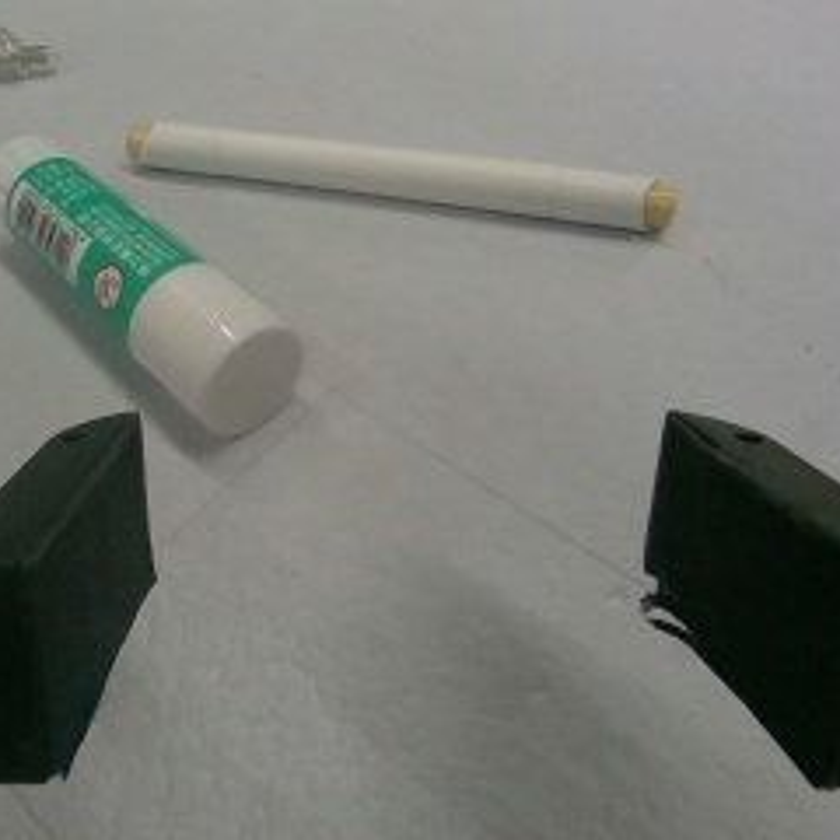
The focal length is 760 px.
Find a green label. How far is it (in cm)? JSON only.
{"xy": [71, 218], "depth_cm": 16.6}
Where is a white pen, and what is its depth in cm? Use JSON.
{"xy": [516, 187], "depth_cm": 19.0}
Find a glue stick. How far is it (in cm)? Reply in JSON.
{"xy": [211, 341], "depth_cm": 14.2}
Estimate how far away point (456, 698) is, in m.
0.12
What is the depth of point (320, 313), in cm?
17.9
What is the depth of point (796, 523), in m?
0.07
